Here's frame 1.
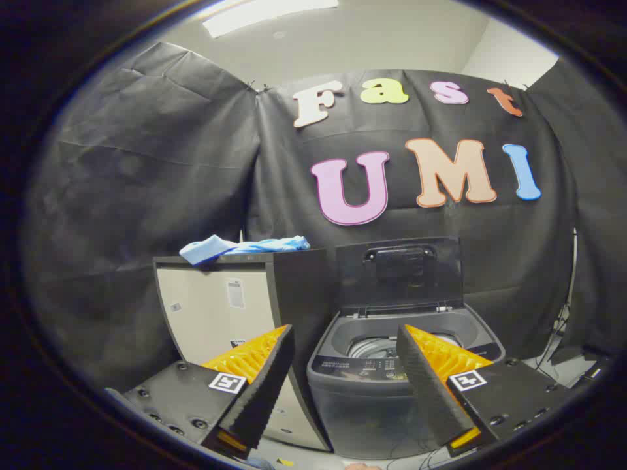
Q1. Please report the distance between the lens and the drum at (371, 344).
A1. 43.8 centimeters

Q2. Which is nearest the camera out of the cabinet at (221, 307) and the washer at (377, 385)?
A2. the washer

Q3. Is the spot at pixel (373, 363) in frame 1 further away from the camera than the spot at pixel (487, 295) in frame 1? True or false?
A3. false

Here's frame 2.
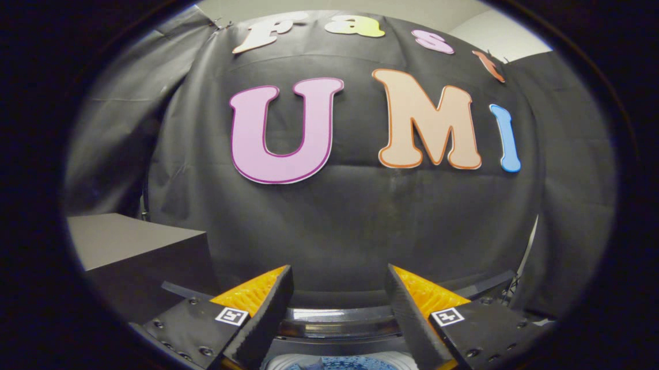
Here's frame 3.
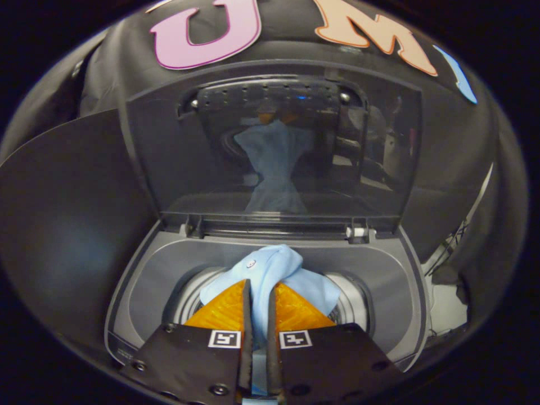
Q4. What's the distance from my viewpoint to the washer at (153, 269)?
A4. 19.3 centimeters

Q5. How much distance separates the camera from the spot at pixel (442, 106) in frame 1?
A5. 63.6 centimeters

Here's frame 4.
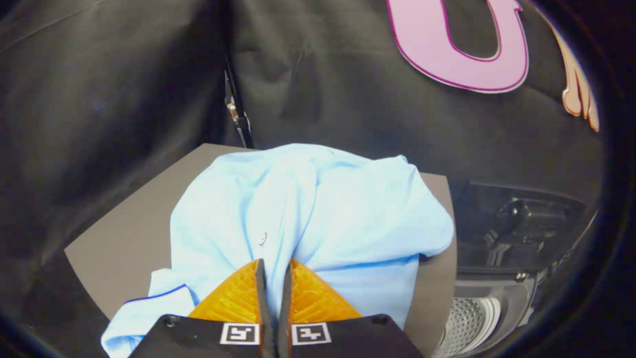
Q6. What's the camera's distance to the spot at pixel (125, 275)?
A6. 12.3 centimeters

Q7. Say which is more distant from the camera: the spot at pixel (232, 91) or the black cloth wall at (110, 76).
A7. the spot at pixel (232, 91)

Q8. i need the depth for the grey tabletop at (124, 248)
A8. 14.7 centimeters

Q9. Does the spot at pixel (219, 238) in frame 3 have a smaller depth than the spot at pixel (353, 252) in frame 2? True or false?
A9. true

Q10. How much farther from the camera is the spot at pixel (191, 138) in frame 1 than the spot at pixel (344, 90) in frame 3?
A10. 47.1 centimeters

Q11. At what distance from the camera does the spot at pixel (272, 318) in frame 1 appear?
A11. 30.9 centimeters

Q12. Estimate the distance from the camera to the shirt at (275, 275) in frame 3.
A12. 13.2 centimeters

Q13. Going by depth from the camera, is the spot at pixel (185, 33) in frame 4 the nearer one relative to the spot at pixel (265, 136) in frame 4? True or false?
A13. true

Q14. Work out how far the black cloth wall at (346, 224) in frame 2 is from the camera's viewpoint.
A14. 41.5 centimeters

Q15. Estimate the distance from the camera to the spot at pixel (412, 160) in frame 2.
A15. 40.9 centimeters

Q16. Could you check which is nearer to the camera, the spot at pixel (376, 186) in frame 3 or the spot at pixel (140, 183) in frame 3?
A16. the spot at pixel (376, 186) in frame 3

